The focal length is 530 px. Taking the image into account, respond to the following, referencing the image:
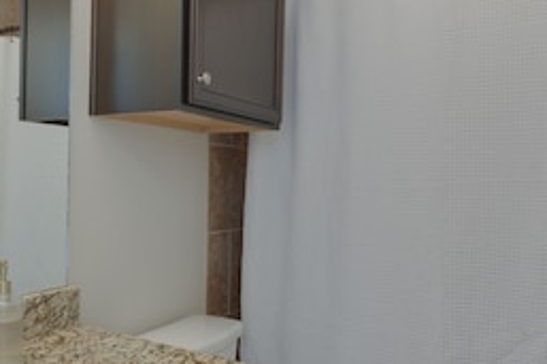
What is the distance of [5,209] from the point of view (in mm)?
1103

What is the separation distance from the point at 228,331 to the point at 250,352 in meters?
0.30

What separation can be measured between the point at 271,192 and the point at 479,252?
2.16 feet

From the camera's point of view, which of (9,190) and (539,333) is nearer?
(9,190)

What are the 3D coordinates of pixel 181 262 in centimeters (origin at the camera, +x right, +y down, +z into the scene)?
(-31, 26, 173)

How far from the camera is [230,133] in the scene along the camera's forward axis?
1.95 m

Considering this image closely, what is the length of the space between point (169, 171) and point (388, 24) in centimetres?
82

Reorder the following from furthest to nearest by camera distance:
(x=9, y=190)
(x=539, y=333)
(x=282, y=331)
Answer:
(x=282, y=331), (x=539, y=333), (x=9, y=190)

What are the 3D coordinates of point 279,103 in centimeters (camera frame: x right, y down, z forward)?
(0, -25, 169)

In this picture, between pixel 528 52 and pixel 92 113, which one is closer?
pixel 92 113

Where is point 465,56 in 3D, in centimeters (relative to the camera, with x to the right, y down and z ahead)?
(52, -36, 167)

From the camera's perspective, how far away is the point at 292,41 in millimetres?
1876

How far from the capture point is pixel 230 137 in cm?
205

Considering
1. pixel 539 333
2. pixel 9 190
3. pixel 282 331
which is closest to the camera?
pixel 9 190

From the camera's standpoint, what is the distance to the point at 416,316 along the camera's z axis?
5.60ft

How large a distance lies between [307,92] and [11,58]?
1.01 m

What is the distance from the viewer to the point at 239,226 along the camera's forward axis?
82.4 inches

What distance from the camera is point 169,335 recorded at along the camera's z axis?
1.52 metres

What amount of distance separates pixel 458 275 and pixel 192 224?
81 cm

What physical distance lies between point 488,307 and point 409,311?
0.68ft

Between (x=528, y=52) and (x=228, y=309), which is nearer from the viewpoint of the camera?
(x=528, y=52)

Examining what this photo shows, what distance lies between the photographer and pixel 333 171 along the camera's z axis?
1811 millimetres

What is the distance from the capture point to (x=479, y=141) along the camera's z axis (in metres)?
1.65
